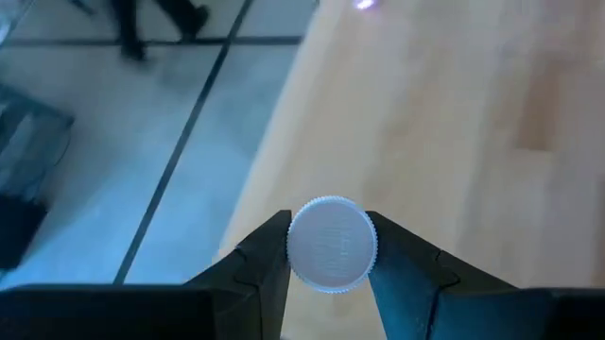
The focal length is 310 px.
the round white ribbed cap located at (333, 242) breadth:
0.025m
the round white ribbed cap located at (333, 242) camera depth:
0.082m
